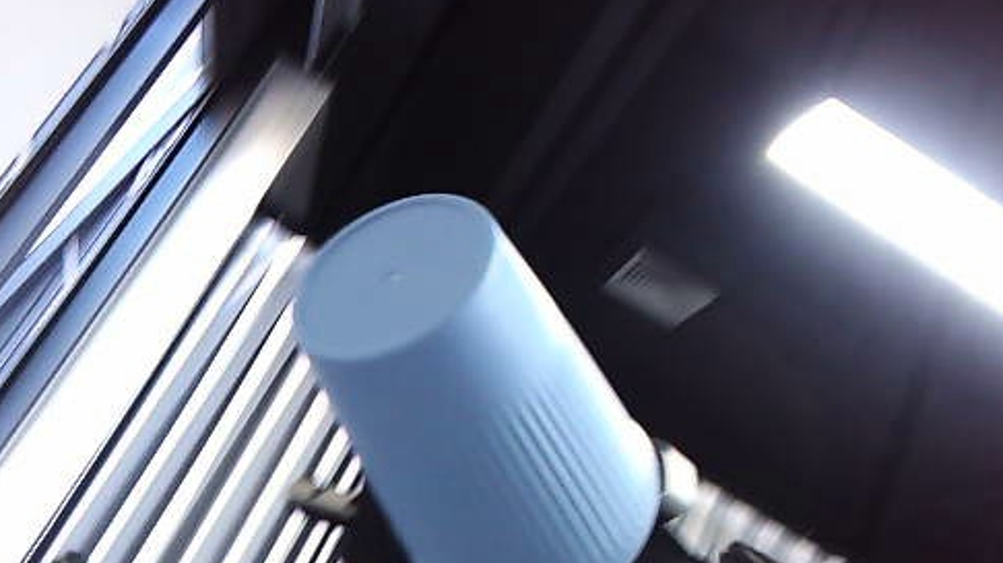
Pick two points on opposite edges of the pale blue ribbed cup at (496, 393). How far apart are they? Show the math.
True size ≈ 7.4 cm
Opposite edges: (370, 482), (576, 338)
Size in the image = √((576 - 370)² + (482 - 338)²) = 251 px
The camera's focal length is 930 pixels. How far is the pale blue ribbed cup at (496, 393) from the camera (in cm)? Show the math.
Depth = focal length · true size / size in the image = 930 · 7.4 / 251 = 27.4 cm
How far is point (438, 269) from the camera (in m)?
0.258
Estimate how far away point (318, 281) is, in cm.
27.9
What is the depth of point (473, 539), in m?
0.272
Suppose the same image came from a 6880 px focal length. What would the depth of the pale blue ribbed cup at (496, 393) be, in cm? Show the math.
Depth = focal length · true size / size in the image = 6880 · 7.4 / 251 = 202.8 cm
